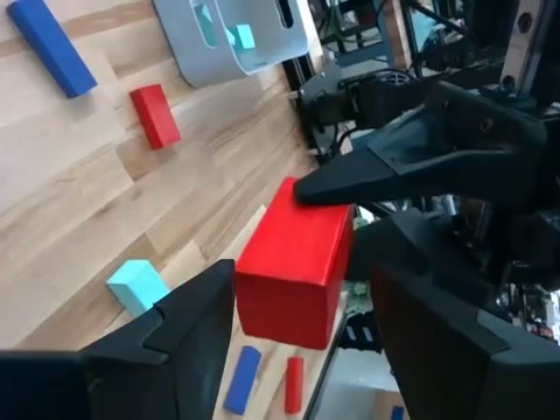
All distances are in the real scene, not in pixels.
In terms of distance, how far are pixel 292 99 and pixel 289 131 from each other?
61 millimetres

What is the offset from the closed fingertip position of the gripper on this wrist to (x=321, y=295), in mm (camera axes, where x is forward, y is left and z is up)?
(3, -3, -5)

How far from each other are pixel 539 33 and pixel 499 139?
52mm

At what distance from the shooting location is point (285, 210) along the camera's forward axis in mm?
142

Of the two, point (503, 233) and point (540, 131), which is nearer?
point (540, 131)

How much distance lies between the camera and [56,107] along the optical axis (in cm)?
30.9

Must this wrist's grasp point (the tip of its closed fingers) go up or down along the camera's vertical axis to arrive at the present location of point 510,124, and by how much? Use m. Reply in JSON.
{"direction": "up", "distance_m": 0.053}

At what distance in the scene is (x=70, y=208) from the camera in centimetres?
31.1

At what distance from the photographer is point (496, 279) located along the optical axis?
170 millimetres

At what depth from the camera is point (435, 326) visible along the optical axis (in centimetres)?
7.4

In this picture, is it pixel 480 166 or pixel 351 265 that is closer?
pixel 480 166

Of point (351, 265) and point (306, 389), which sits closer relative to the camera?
point (351, 265)

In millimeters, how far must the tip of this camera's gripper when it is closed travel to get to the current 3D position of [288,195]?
48

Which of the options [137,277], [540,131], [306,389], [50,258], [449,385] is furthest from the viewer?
[306,389]

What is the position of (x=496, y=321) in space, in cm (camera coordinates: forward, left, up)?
(7.1, -4.1, -2.1)

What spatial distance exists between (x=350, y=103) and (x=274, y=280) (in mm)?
574

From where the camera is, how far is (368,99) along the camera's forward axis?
61.2cm

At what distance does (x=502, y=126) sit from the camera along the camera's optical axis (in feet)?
0.479

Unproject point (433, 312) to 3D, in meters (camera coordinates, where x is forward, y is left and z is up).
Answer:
(0.075, -0.031, -0.020)

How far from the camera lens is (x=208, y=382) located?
0.075 metres

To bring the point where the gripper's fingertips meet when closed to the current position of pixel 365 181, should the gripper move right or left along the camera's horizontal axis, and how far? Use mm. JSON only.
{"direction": "right", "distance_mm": 23}

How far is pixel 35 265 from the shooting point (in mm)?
285

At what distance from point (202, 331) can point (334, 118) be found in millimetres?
633

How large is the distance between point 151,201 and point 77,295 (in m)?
0.115

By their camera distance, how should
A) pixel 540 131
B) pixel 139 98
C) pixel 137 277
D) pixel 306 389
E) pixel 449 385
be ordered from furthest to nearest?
1. pixel 306 389
2. pixel 139 98
3. pixel 137 277
4. pixel 540 131
5. pixel 449 385

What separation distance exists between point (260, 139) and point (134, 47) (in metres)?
0.226

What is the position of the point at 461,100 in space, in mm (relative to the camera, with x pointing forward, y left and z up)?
(159, -76, 46)
